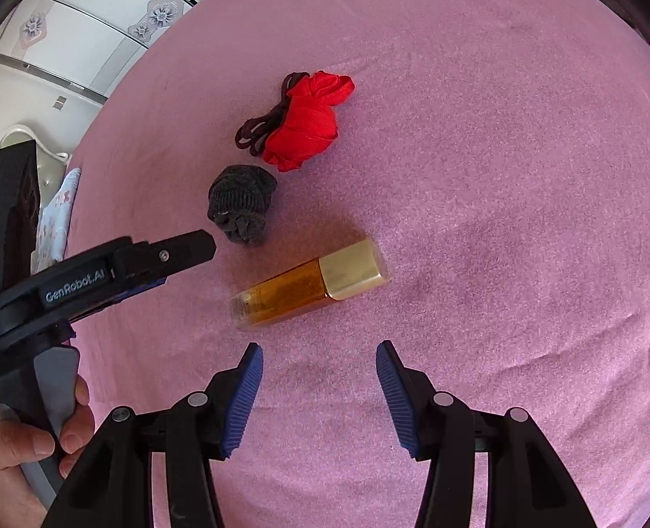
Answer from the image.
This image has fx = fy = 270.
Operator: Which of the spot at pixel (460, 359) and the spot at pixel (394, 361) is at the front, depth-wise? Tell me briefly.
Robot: The spot at pixel (394, 361) sits closer.
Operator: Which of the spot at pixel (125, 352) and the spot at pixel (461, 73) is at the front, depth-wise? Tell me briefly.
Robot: The spot at pixel (461, 73) sits closer.
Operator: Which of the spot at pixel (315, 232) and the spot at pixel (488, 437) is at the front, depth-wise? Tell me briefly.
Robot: The spot at pixel (488, 437) sits closer.
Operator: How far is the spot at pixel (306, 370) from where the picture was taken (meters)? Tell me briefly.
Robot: The camera is 0.193 metres from the spot at pixel (306, 370).
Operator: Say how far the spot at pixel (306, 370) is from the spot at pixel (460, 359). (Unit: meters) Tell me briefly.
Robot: I get 0.112 metres.
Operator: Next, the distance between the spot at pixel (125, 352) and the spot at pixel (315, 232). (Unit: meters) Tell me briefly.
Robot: Around 0.388 metres.
